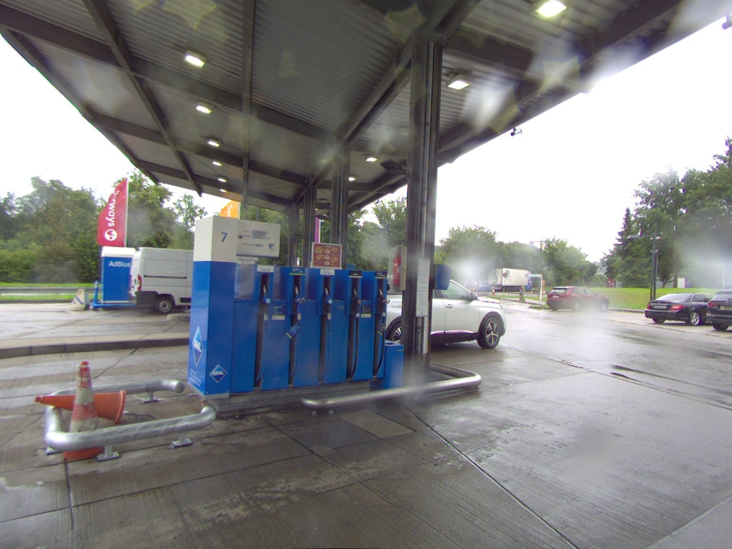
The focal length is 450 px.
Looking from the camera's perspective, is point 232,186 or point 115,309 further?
point 232,186

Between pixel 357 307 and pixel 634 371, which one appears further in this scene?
pixel 634 371

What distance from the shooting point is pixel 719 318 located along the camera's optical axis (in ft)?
58.2

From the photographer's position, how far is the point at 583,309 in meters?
27.9

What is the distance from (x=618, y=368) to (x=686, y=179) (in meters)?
51.7

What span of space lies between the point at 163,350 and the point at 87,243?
36466 mm

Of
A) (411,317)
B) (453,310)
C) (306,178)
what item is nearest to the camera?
(411,317)

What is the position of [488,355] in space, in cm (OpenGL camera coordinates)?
(236, -151, -883)

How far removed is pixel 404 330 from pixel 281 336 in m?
2.10

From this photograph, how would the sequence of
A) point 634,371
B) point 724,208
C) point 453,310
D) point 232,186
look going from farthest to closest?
point 724,208 > point 232,186 > point 453,310 > point 634,371

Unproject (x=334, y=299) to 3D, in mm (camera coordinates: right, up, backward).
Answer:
(-392, -295, -5409)

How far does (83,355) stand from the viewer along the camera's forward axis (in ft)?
24.7

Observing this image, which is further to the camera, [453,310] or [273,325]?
[453,310]

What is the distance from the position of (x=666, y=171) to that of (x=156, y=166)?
53.1m

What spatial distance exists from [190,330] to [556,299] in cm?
2991

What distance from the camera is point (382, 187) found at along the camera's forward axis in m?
19.9

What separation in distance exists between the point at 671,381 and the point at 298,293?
5.99 meters

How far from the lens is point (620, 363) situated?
879cm

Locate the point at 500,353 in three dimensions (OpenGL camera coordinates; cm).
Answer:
(264, -151, -908)

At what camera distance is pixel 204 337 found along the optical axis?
444cm

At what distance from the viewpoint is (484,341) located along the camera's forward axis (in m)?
10.2

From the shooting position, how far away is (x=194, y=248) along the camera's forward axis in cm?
483

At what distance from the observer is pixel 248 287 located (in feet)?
16.0
